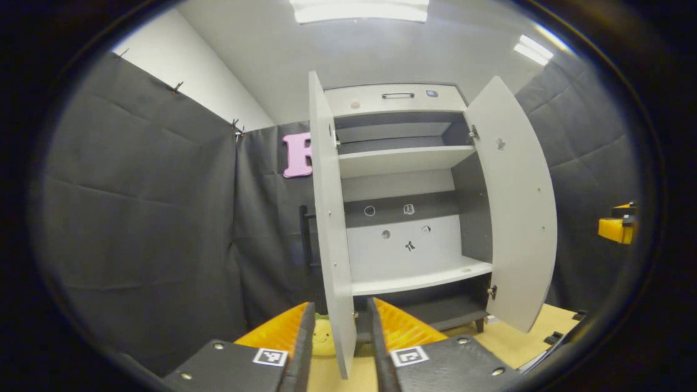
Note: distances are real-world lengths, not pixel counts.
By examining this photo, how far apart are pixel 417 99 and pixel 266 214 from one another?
99.9 cm

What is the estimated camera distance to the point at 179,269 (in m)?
0.59

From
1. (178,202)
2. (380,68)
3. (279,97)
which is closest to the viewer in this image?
(178,202)

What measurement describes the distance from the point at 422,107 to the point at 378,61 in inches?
72.23

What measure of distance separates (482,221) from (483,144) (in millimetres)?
294

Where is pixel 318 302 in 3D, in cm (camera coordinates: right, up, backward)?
(-16.6, -70.9, -100.6)

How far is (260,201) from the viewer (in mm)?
1096

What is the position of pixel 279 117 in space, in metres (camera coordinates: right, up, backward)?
(-1.030, 1.375, -2.701)

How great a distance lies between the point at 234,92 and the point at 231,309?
7.588 ft

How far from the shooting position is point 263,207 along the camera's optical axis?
1089mm

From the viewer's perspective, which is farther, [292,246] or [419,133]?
[292,246]

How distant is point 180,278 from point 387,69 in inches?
108.49

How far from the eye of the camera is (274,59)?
1613mm

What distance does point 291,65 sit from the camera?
175.3 centimetres

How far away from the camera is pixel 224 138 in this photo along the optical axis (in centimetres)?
110.5

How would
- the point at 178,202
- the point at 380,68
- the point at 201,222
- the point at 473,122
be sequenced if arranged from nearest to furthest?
the point at 473,122, the point at 178,202, the point at 201,222, the point at 380,68

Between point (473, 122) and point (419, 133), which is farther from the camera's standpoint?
point (419, 133)

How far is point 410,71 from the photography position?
1881 mm

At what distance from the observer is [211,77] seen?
126.4 cm

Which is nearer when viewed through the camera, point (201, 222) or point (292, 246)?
point (201, 222)

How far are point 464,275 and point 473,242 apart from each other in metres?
0.20

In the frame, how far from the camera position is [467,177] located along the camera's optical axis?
0.67m

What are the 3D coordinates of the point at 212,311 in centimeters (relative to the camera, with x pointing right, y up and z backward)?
(-67.9, -66.0, -66.9)
